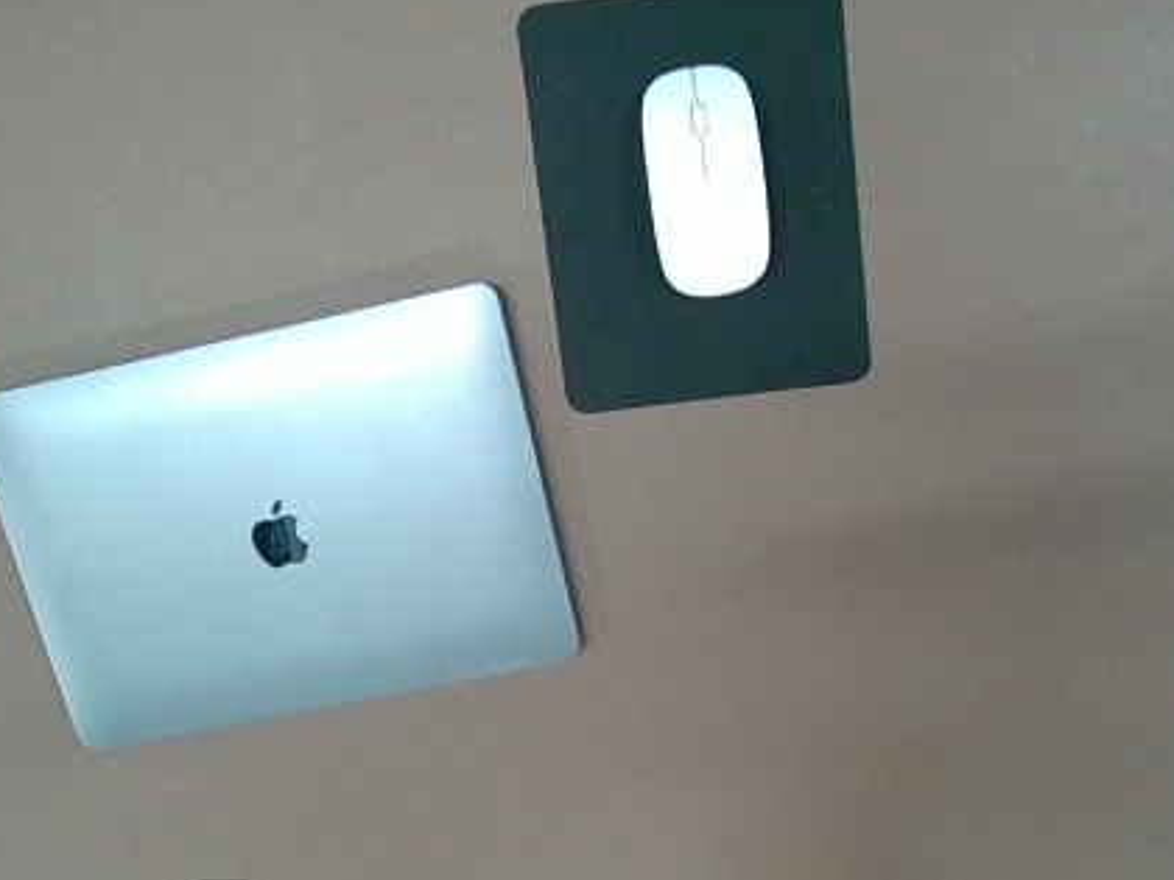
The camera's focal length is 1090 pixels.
1. Set the gripper width for the mouse near x=703, y=138: how wide is it?
5.8 centimetres
2. What is the longest measurement of the mouse near x=703, y=138?
11.3 centimetres
